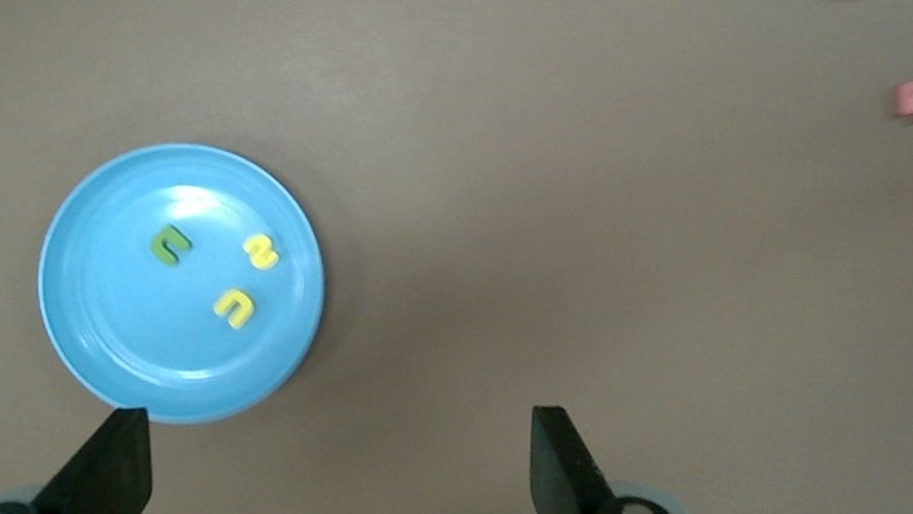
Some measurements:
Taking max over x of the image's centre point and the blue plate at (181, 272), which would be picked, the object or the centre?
the centre
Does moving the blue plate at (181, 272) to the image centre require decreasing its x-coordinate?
no
